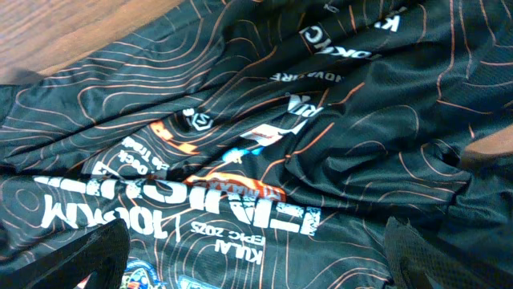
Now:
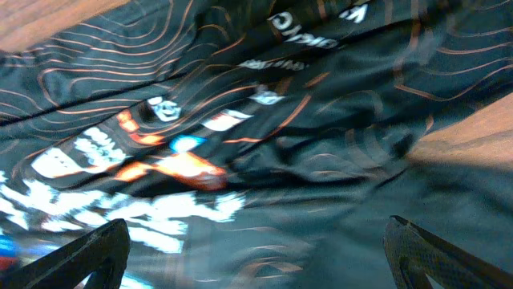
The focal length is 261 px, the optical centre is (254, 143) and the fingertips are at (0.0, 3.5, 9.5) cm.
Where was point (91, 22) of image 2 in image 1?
[125, 40]
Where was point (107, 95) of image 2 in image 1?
[140, 109]
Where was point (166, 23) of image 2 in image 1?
[196, 37]
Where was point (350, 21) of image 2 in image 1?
[383, 32]
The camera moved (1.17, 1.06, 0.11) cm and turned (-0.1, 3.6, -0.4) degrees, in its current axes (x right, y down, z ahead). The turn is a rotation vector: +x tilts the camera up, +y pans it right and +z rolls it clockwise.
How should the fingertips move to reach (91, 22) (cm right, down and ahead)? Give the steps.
Same point in image 1: (125, 40)
Lens distortion: small
Without the rotation = (125, 40) rotated by (0.1, -3.6, 0.4) degrees = (105, 35)
Shift in x = 105 - 91 = 14 px
Pixels from centre = 105 - 254 = -149 px
Depth = (focal length * move right - pixels from centre * move ahead) / shift = (261 * 1.17 - (-149) * 0.11) / 14 = (305.37 - (-16.39)) / 14 = 321.76 / 14 = 23.0 cm
Right of the camera = (x - centre x) * depth / focal length = (91 - 254) * 23.0 / 261 = -14.4 cm
Down from the camera = (y - centre y) * depth / focal length = (22 - 143) * 23.0 / 261 = -10.7 cm
From the fingertips = (right, down, depth) - fingertips = (-14.4, -10.7, 23.0) - (0.0, 3.5, 9.5) = (-14.4, -14.2, 13.5) cm
Would the fingertips close on that exact spot? no
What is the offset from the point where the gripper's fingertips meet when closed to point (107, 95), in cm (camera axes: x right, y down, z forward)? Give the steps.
Same point in image 1: (140, 109)
Lens distortion: small, but the parallax is too slight for a reliable depth
Depth by eye ~ 23.7 cm
Right of the camera ~ -13.5 cm
Down from the camera ~ -4.3 cm
From the fingertips = (right, down, depth) - fingertips = (-13.5, -4.3, 23.7) - (0.0, 3.5, 9.5) = (-13.5, -7.8, 14.2) cm
Would the fingertips close on that exact spot? no
